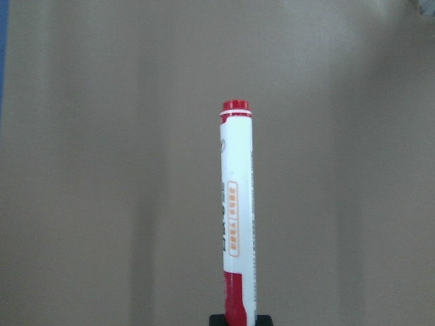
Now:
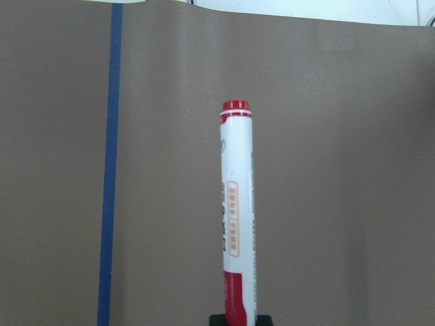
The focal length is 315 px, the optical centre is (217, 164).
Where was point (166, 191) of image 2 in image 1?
[63, 162]
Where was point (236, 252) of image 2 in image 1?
moved
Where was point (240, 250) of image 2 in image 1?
moved
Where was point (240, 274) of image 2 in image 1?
moved
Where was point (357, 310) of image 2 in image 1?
[282, 302]
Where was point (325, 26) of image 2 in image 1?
out of view
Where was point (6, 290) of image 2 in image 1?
out of view
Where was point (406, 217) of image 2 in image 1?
[344, 198]
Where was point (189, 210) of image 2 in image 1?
[89, 184]
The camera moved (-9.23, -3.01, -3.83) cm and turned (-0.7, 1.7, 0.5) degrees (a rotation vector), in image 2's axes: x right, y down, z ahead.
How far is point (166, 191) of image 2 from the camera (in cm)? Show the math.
Same point in image 1: (63, 162)
Lens distortion: small
Corrected for the turn = (63, 162) rotated by (0.7, -1.7, -0.5) degrees = (51, 159)
Parallax in x = 51 − 166 = -115 px
Pixels from centre = 51 − 217 = -166 px
Depth = (focal length × move right − pixels from centre × move ahead) / parallax = (315 × (-9.23) − (-166) × (-3.83)) / (-115) = (-2907.45 − 635.78) / (-115) = -3543.23 / (-115) = 30.8 cm
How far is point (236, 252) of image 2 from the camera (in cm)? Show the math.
Same point in image 1: it moved, so can't triangulate
Estimated depth ≈ 13.1 cm
